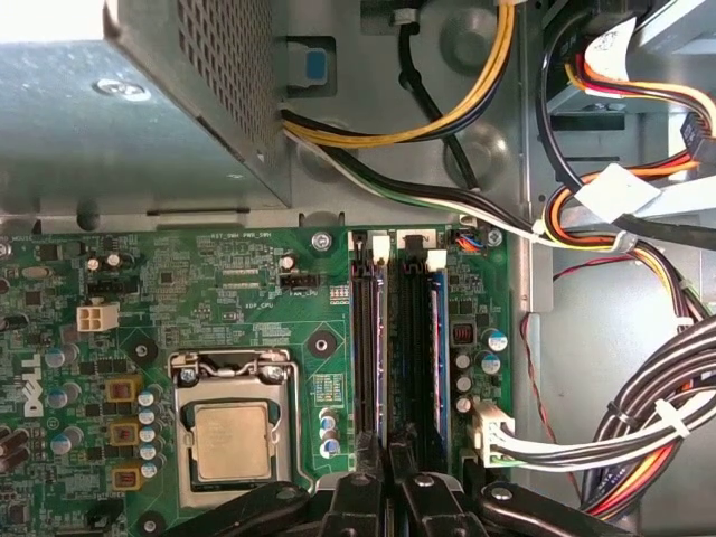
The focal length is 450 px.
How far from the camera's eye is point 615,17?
12.7 cm

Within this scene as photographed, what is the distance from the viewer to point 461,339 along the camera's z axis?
183 mm

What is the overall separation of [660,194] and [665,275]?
0.192 ft

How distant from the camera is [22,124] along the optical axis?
0.07 metres

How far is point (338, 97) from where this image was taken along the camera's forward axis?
0.641ft

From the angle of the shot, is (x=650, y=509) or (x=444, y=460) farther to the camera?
(x=650, y=509)

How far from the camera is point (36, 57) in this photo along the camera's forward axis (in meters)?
0.05

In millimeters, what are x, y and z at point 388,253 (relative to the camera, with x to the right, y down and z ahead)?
(13, -8, 173)

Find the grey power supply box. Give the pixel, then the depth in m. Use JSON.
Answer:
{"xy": [113, 124], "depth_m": 0.071}

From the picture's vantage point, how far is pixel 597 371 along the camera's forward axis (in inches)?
8.18

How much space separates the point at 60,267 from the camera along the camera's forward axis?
18.3 centimetres

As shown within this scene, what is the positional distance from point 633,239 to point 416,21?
127mm

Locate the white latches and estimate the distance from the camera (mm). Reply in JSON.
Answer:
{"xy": [435, 261], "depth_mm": 168}

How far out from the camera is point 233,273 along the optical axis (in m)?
0.19

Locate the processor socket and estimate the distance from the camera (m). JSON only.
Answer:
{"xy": [229, 437], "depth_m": 0.182}

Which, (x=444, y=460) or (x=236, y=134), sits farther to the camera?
(x=444, y=460)

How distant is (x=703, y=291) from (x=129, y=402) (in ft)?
0.72

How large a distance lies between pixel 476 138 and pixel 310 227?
8.4cm

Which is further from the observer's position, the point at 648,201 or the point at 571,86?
the point at 571,86

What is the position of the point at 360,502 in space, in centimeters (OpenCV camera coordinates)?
(0.1, 4.8, 9.2)
